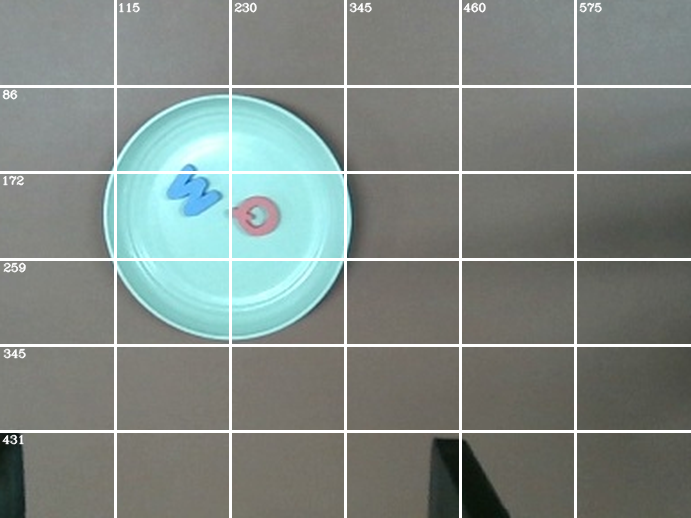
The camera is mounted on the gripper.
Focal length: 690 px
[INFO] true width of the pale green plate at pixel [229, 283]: 20.2 centimetres
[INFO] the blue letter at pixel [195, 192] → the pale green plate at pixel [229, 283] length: 8.2 centimetres
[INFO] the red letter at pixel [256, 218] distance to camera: 57.4 centimetres
